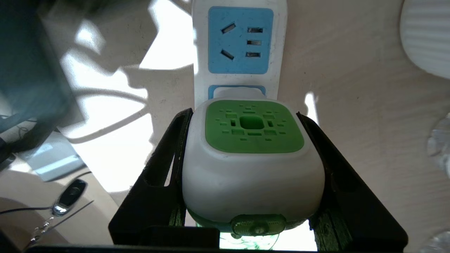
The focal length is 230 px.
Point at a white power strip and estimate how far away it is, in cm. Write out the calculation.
Position in the image: (206, 79)
Edge pixels: (197, 54), (282, 54)
Apparent size = 282 - 197 = 85 px
Actual size ≈ 5.5 cm
Depth = focal length * actual size / apparent size = 230 * 5.5 / 85 = 14.9 cm
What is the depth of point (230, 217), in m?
0.074
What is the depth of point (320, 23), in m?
0.152
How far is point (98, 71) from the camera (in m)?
0.159
